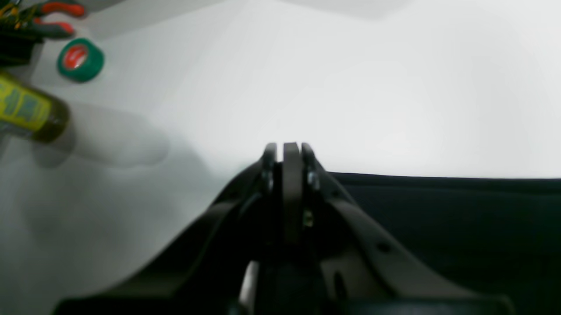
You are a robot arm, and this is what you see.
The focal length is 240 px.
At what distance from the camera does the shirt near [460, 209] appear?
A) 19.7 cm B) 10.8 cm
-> A)
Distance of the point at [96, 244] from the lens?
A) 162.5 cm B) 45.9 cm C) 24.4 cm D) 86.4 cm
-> C)
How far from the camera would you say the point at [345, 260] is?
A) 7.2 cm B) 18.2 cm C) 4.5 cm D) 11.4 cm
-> A)
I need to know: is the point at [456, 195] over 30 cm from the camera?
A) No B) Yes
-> A)
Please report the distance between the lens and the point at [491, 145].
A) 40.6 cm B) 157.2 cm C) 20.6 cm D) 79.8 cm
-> C)
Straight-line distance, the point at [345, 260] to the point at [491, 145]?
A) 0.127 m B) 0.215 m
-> B)
